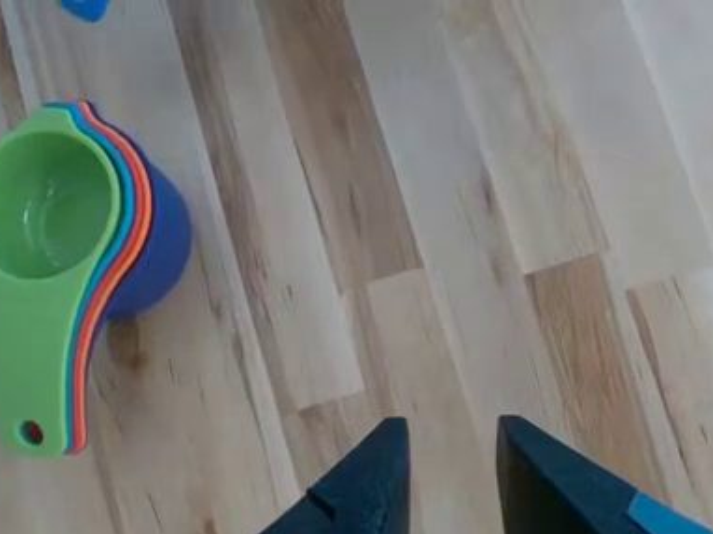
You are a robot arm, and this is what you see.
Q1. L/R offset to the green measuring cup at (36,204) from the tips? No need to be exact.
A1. left by 17 centimeters

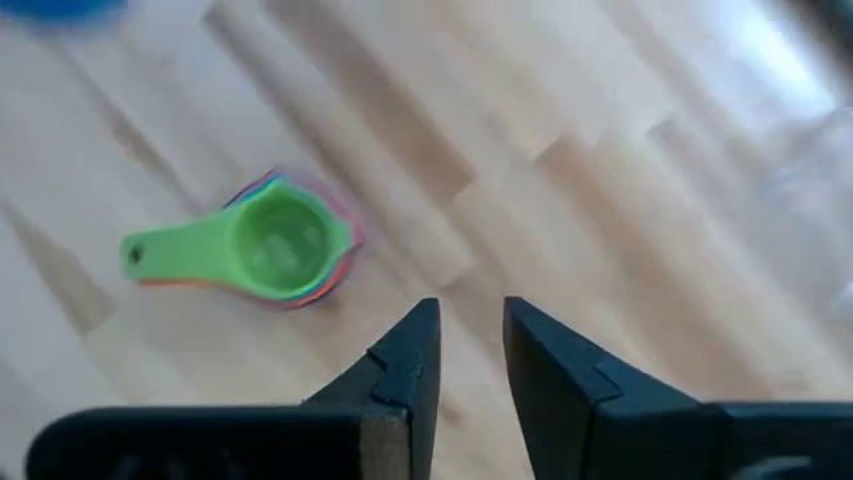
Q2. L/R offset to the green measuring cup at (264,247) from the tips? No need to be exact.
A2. left by 12 centimeters

